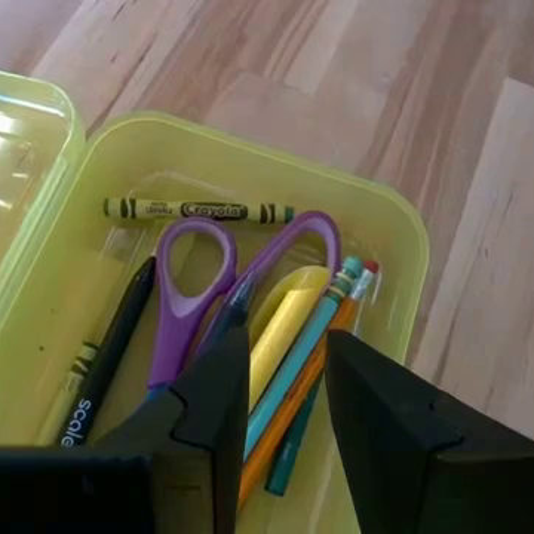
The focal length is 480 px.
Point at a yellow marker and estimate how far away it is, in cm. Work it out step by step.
Position in the image: (292, 298)
Edges: (254, 318), (292, 341)
Span in pixels = √((292 − 254)² + (341 − 318)²) = 44 px
True span ≈ 1.7 cm
Distance from the camera = focal length × true span ÷ span in pixels = 480 × 1.7 ÷ 44 = 18.5 cm
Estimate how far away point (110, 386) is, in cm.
19.3
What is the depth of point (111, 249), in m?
0.21
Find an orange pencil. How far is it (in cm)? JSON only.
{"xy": [263, 453], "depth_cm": 18.0}
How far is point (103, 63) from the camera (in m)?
0.24
